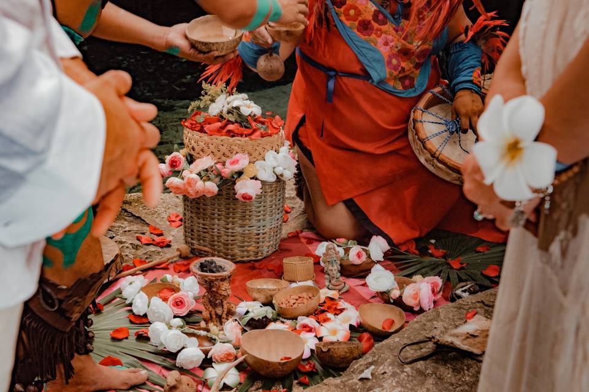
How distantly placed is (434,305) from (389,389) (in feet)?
3.27

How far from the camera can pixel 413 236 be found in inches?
125

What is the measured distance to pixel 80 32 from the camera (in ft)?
5.20

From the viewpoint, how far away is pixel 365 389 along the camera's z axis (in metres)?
1.85

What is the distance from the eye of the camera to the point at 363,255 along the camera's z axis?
294 cm

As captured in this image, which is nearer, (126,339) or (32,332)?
(32,332)

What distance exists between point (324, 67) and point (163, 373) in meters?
1.62

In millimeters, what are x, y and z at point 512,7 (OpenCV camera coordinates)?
(1489, -1292, 4328)

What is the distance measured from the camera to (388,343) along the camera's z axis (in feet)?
6.71

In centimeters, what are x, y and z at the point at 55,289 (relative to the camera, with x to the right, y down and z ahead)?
(-58, 23, 155)

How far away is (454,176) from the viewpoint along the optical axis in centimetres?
283

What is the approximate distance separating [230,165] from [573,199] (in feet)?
6.24

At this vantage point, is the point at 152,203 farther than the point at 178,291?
No

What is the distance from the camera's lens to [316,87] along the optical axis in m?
3.13

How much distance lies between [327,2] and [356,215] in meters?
1.03

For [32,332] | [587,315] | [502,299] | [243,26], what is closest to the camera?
[587,315]

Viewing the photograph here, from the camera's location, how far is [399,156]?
3164 mm

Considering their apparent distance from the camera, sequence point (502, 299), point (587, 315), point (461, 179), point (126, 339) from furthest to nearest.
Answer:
point (461, 179), point (126, 339), point (502, 299), point (587, 315)

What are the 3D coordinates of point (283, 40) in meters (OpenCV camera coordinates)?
(-0.05, -0.72, 2.95)

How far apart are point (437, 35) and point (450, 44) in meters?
0.21

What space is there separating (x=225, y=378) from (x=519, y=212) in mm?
1370

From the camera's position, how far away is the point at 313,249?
3.22 metres

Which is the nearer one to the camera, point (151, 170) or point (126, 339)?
point (151, 170)
